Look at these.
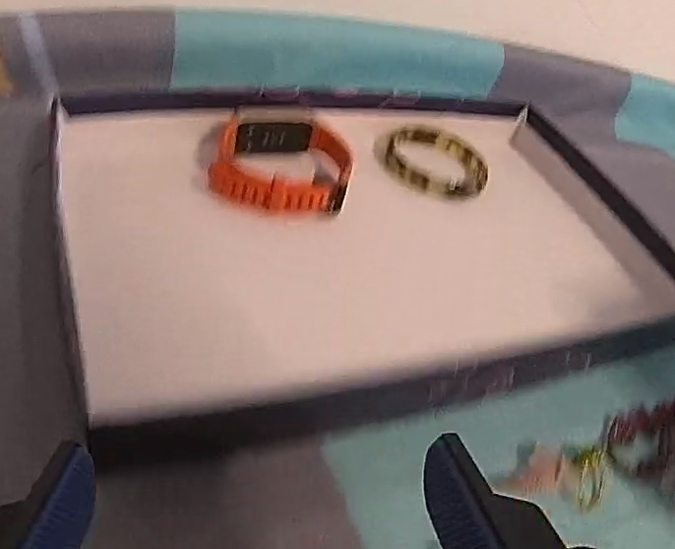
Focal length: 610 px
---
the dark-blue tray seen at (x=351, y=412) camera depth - 7 in.
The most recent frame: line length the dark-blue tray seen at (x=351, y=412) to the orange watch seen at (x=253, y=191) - 5 in.
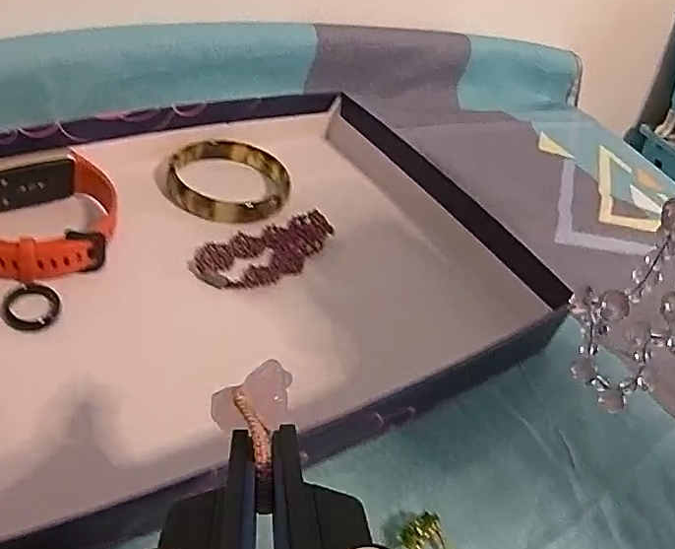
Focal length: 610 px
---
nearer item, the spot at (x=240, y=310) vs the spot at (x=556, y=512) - The spot at (x=556, y=512).
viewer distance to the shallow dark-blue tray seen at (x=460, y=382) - 9 in.
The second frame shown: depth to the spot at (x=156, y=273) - 9 in.
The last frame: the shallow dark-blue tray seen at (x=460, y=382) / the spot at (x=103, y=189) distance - 7 in.
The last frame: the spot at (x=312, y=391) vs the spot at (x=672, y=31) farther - The spot at (x=672, y=31).
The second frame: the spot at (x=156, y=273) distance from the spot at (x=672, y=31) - 34 in.
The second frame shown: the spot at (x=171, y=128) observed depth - 12 in.
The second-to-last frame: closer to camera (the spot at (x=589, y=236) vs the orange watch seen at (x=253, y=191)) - The orange watch seen at (x=253, y=191).
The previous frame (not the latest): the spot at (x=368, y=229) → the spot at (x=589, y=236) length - 6 in.
